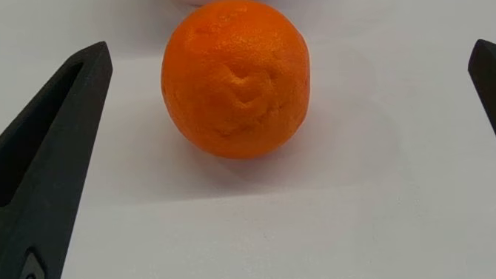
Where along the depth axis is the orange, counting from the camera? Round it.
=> 8 in from the camera.
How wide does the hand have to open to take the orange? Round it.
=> 3 in wide.
